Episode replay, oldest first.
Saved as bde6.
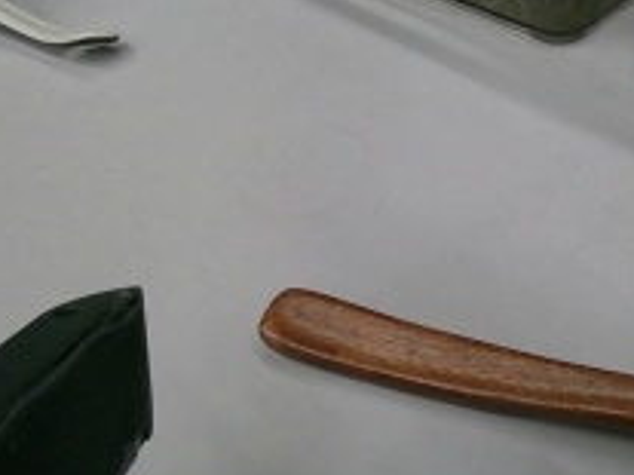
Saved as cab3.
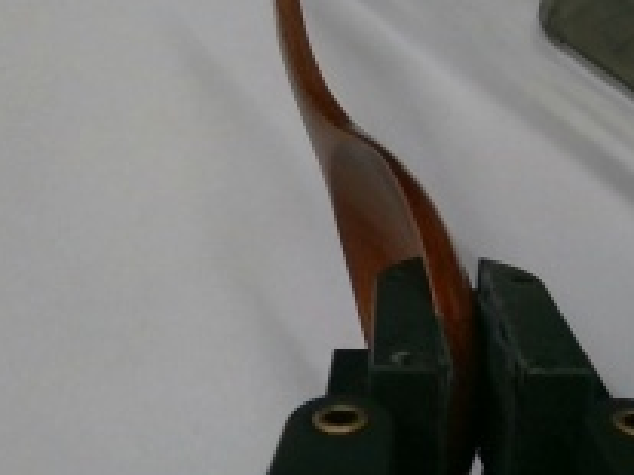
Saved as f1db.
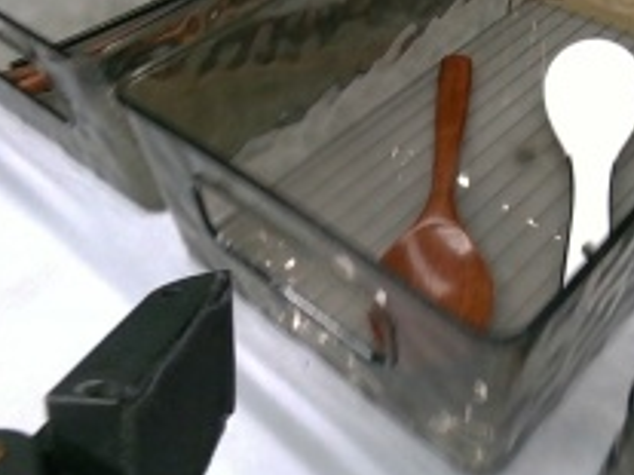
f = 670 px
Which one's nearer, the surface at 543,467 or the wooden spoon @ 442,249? surface at 543,467
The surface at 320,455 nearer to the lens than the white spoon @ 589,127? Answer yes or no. Yes
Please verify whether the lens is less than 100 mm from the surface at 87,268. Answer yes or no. No
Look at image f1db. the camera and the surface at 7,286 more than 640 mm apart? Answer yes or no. No
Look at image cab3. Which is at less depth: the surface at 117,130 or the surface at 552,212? surface at 552,212
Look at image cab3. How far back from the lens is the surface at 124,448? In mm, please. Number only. 162
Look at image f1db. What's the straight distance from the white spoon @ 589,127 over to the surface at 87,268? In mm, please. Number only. 211
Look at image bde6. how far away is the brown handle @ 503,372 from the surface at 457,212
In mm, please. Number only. 52
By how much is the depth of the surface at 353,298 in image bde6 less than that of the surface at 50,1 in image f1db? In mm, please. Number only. 217
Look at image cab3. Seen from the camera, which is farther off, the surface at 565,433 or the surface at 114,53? surface at 114,53
